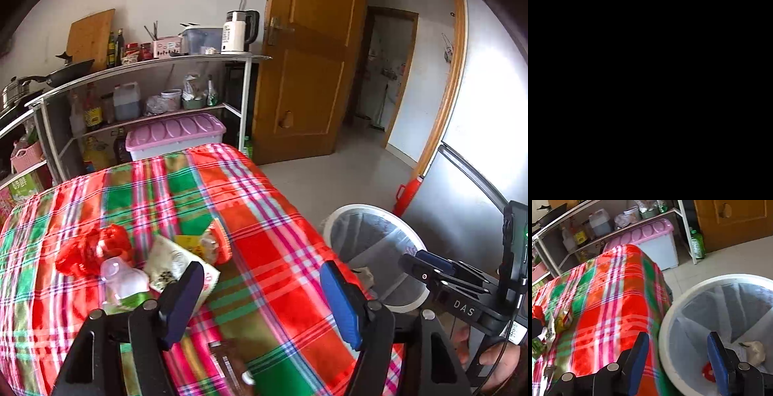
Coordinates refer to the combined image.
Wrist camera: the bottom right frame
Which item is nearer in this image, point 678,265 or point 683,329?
point 683,329

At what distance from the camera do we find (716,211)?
975 mm

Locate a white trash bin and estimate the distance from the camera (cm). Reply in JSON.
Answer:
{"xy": [737, 281], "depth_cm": 26.8}

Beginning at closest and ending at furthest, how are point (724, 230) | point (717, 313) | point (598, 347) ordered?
point (598, 347) → point (717, 313) → point (724, 230)

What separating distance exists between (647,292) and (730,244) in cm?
114.8

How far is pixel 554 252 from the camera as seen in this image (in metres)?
1.045

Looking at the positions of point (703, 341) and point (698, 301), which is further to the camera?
point (703, 341)

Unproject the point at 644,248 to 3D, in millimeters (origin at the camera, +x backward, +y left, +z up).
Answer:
(-1050, 63, 331)

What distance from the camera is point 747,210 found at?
956 mm

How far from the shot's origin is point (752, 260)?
96.8 centimetres

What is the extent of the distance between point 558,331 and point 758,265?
45.36 inches

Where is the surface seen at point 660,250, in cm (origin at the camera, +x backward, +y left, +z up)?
(-107.3, -4.9, 33.1)

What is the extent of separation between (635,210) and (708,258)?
2.272 ft

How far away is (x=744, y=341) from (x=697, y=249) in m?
0.913

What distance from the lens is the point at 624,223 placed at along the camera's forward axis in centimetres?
114.5

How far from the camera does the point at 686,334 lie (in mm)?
286

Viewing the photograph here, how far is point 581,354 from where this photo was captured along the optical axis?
0.203 m

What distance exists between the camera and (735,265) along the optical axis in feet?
3.263
